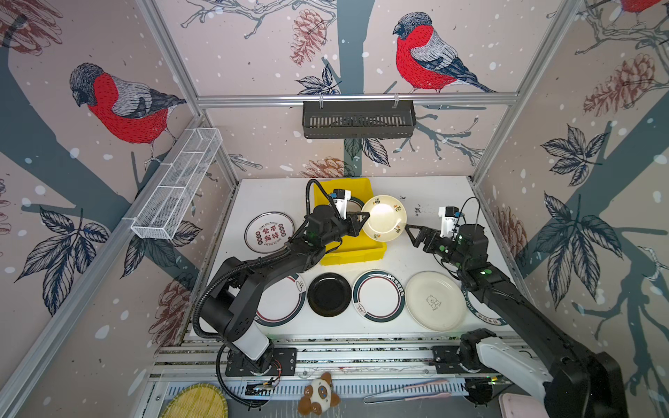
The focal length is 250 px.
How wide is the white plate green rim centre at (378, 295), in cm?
17.6
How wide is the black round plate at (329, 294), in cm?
14.6
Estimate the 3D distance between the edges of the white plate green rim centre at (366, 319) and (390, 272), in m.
0.181
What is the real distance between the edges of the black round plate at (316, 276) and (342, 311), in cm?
15.1
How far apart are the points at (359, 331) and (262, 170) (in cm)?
85.2
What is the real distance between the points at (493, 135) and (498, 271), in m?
0.736
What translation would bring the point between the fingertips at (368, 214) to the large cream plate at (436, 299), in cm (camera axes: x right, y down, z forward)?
23.2, 29.2, 3.0
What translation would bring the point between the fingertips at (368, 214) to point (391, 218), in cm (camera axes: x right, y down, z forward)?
7.4, 1.5, 0.1
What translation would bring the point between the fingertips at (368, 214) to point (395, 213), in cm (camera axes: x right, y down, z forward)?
8.9, -0.2, 0.9
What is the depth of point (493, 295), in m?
0.548
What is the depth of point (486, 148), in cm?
115.7
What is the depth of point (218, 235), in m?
1.105
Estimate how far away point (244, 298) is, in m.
0.454
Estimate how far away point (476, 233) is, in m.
0.618
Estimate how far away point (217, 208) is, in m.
1.155
